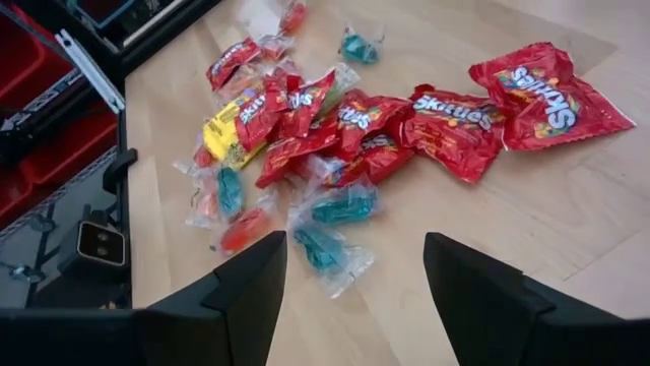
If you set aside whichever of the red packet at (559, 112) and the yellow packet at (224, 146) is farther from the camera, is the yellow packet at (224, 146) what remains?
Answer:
No.
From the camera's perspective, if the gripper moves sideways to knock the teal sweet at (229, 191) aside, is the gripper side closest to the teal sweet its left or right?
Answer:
Left.
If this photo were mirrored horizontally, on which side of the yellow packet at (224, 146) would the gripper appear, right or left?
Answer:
Left.
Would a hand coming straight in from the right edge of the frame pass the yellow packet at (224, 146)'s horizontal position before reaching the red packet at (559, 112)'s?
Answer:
No.
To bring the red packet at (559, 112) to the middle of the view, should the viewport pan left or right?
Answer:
Right.
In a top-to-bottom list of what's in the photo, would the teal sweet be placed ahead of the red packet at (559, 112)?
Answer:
No.
